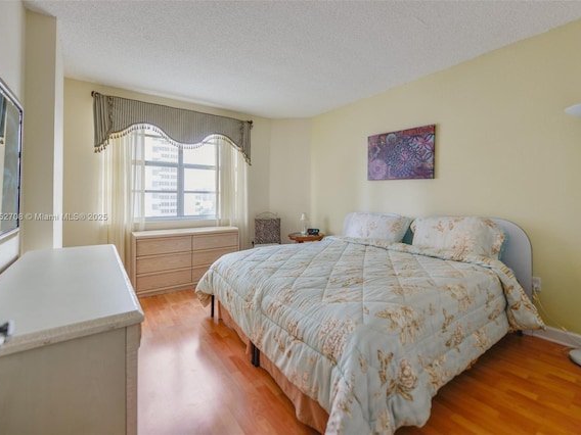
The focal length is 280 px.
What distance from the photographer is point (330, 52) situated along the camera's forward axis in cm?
244

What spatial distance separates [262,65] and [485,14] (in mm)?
1829

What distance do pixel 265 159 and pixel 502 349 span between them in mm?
3693

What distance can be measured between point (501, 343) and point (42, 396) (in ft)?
8.75

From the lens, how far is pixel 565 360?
1.82 meters

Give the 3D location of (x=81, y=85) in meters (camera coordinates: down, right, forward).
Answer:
(-1.45, -2.27, 3.18)

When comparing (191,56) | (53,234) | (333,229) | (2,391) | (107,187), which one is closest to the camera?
(2,391)

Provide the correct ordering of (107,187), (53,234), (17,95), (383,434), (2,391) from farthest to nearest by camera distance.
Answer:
(107,187)
(53,234)
(17,95)
(383,434)
(2,391)

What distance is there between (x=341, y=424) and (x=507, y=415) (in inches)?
41.1

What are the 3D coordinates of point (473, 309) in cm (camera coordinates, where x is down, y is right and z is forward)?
(55, 109, 162)

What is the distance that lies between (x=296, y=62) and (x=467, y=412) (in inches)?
114

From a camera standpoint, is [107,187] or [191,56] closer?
[191,56]

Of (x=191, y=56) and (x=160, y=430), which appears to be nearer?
(x=160, y=430)

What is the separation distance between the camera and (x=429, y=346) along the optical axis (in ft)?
4.28

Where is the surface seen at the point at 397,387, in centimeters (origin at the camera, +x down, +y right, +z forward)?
(70, 44, 113)

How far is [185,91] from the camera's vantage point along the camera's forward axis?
11.3 ft

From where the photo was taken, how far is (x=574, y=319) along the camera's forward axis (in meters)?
2.02

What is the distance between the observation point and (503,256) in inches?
91.4

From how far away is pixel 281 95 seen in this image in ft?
11.5

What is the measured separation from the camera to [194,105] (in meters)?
3.88

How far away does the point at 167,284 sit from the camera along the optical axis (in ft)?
11.1

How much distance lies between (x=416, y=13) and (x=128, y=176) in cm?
331

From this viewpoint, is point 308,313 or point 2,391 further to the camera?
point 308,313
